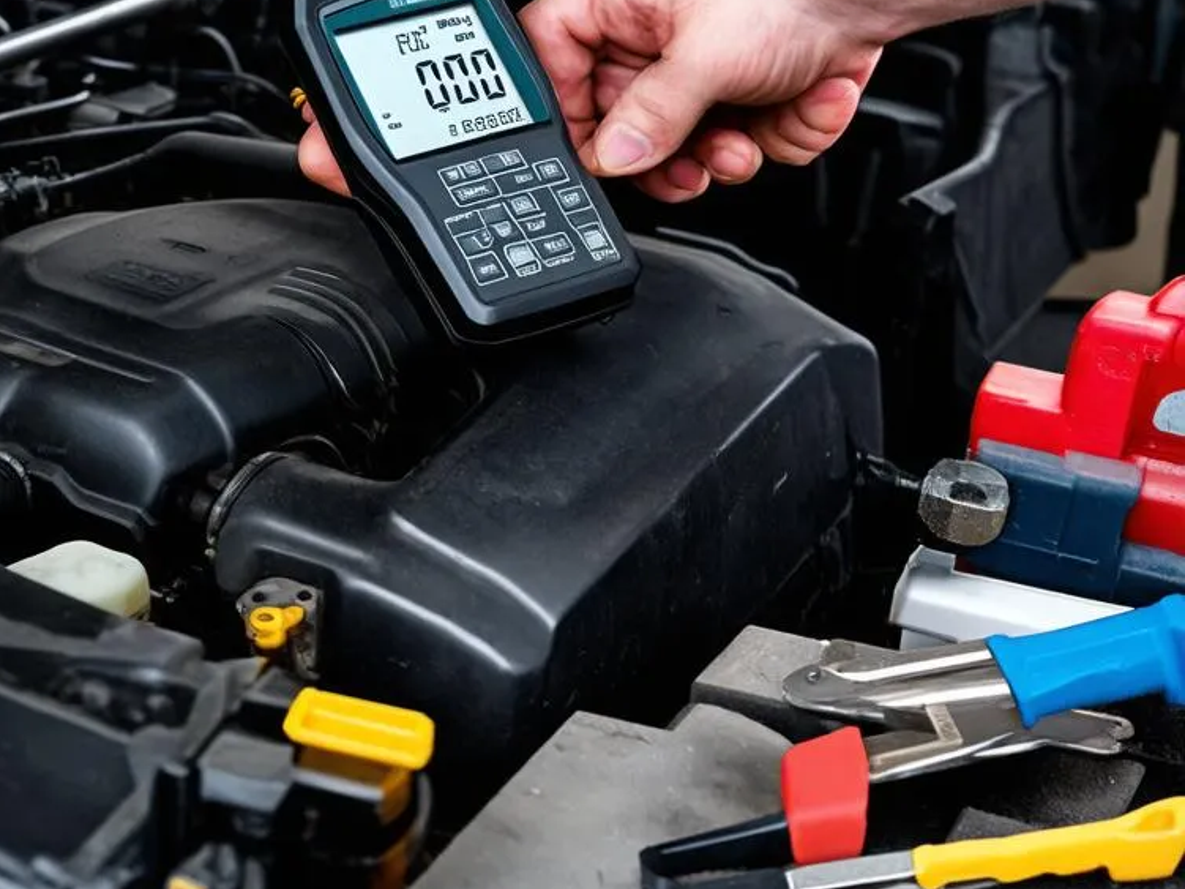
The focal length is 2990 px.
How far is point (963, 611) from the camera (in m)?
1.33
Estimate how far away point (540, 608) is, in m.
1.27
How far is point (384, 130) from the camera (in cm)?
142.0
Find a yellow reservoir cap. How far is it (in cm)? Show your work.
Pixel: (360, 730)
Opposite edges: (287, 712), (433, 746)
Apparent size = sqrt((433 - 287)^2 + (746 - 712)^2) = 150 px
Real size ≈ 5.8 cm
Distance from the camera = focal length * real size / apparent size = 2990 * 5.8 / 150 = 115.6 cm
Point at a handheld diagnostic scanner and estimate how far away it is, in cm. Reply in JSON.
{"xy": [456, 141], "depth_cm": 143.0}
